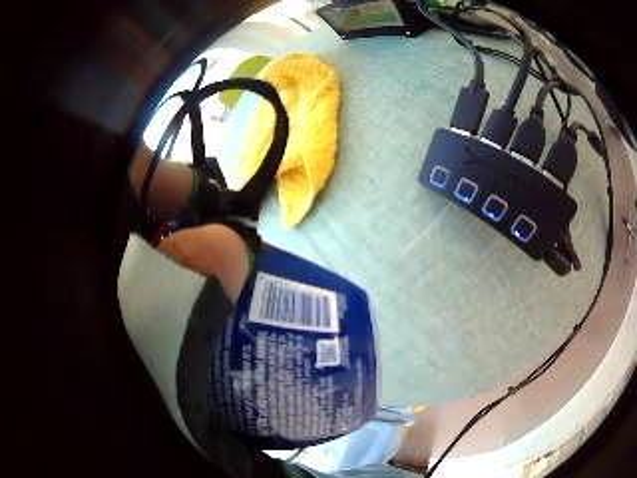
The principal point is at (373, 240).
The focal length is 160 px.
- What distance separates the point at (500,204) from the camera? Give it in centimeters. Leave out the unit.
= 6.8
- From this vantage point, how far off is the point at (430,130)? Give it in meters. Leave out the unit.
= 0.104
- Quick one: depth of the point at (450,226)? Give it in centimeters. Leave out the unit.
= 11.1
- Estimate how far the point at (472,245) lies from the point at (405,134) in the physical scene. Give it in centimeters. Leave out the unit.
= 10.2
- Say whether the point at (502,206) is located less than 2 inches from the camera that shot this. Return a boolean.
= False
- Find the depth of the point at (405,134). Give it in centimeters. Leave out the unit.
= 11.3
